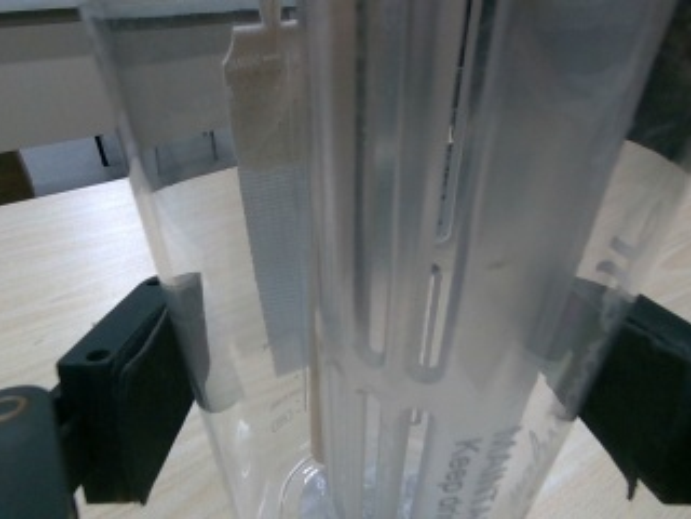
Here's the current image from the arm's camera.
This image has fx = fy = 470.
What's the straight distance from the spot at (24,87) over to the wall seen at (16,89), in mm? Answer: ~23 mm
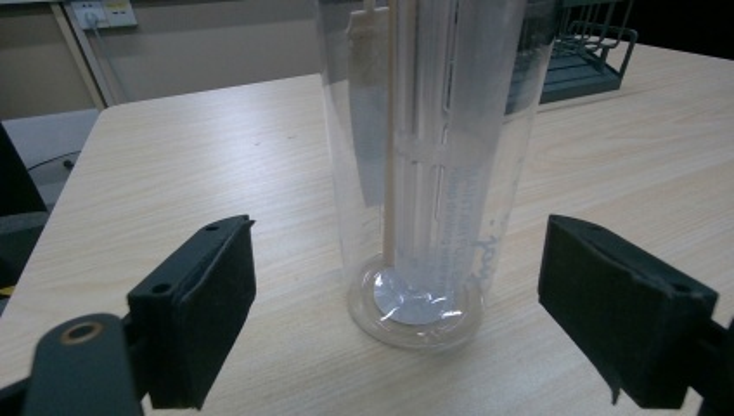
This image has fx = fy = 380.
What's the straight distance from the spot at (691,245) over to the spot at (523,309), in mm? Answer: ~123 mm
